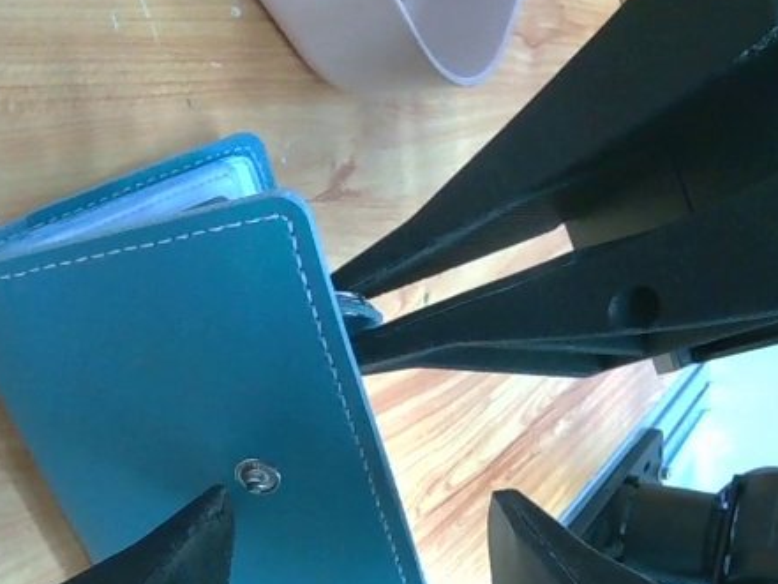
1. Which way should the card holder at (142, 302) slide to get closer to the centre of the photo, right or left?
right
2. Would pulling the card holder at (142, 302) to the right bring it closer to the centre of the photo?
yes
